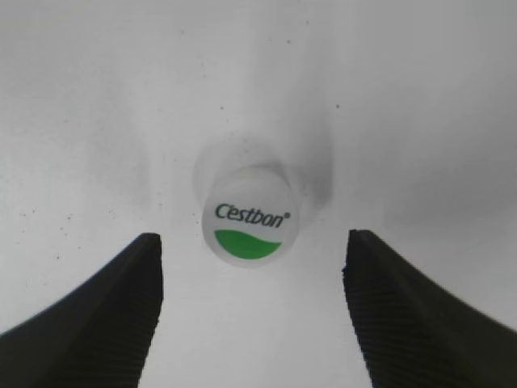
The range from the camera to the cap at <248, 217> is 0.11 meters.
